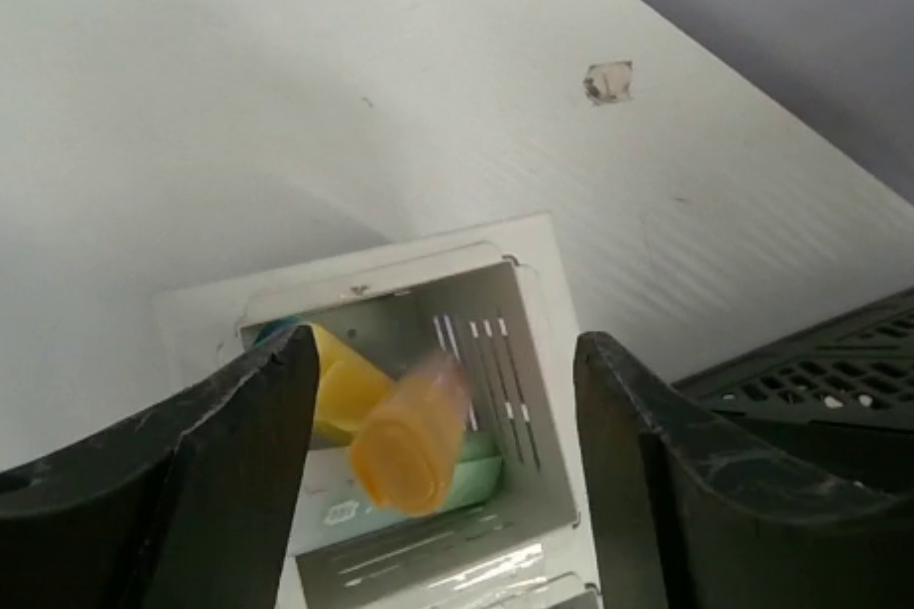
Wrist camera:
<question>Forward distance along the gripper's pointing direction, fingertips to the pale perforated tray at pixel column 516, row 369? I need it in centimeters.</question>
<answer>Estimated 3.5 centimeters.</answer>
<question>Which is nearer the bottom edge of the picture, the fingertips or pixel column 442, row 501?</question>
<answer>Pixel column 442, row 501 is closer to the bottom edge than the fingertips.</answer>
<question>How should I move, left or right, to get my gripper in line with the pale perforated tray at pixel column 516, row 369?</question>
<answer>Hmm, right.</answer>
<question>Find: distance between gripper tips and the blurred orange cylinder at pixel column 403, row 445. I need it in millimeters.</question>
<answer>approx 36 millimeters</answer>
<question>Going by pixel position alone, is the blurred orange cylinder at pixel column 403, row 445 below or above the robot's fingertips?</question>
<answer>In the photo, the blurred orange cylinder at pixel column 403, row 445 is below the robot's fingertips.</answer>
